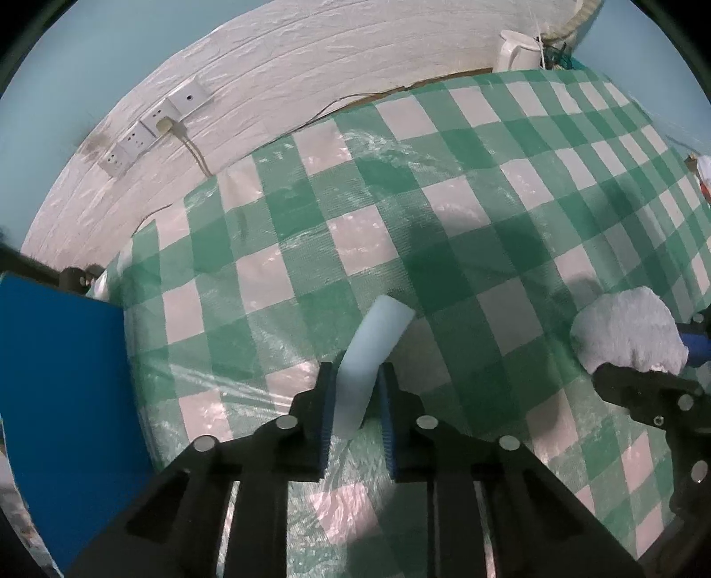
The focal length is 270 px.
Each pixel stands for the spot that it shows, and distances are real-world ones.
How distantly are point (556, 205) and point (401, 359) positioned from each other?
5.67 inches

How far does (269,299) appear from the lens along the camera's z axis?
0.476ft

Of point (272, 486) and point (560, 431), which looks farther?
point (560, 431)

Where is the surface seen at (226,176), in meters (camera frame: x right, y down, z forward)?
(-0.086, -0.084, 0.158)

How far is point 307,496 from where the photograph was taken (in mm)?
114

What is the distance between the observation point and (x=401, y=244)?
5.70 inches

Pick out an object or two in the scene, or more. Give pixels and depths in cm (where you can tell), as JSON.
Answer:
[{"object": "green checked tablecloth", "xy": [400, 213], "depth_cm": 14.8}, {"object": "white kettle", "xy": [517, 48]}, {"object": "pale blue foam strip", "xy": [371, 355], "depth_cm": 12.3}, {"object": "cloth", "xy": [628, 331]}, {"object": "blue box", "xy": [61, 400]}]

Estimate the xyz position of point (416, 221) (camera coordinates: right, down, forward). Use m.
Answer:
(0.035, -0.044, 0.146)

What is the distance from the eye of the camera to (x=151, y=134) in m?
0.435

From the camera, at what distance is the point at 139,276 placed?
6.10 inches

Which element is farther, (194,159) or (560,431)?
(194,159)

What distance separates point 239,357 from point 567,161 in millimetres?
263

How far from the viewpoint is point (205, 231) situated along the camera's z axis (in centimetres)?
15.7

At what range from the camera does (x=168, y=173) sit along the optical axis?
56.7cm

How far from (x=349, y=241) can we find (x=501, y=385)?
11.3 centimetres

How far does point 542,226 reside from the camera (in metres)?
0.135

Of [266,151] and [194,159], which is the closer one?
[266,151]

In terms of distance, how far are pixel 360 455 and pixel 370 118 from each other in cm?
19.9
